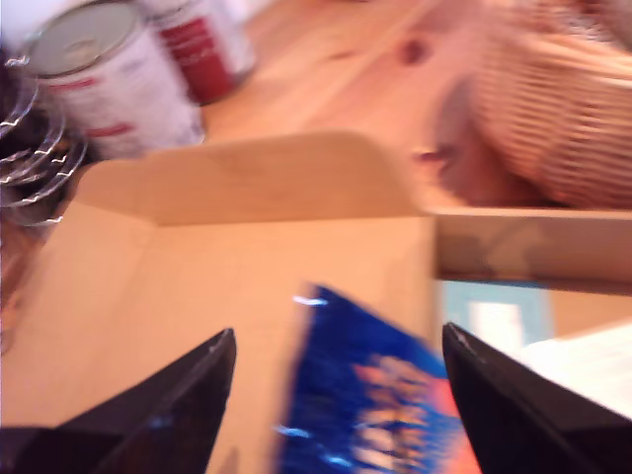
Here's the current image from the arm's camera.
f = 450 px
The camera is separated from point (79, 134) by 15 inches.
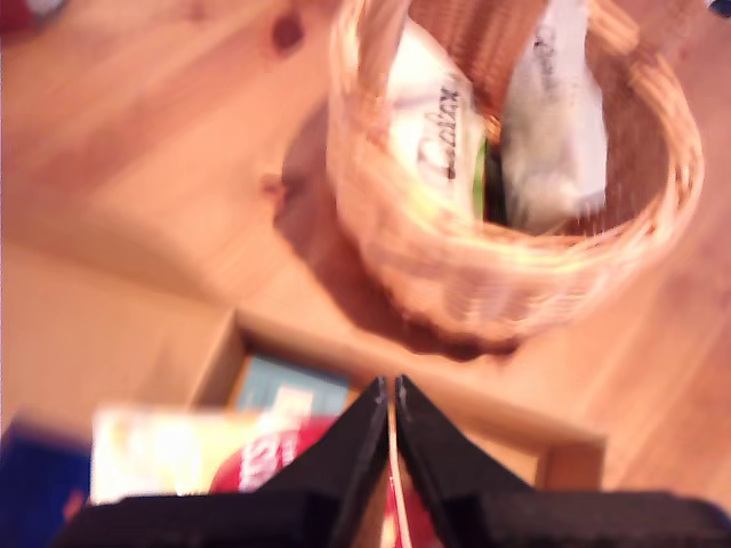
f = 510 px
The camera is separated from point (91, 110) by 14 inches.
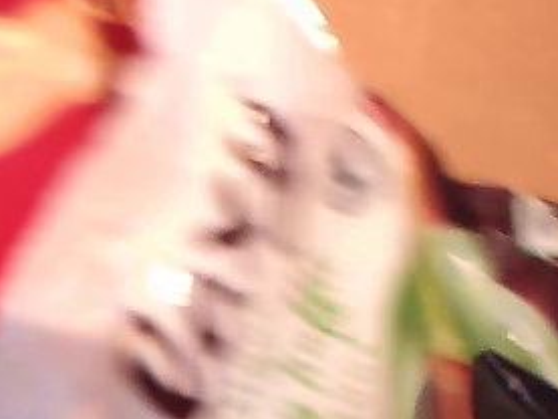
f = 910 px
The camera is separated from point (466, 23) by 7 inches.
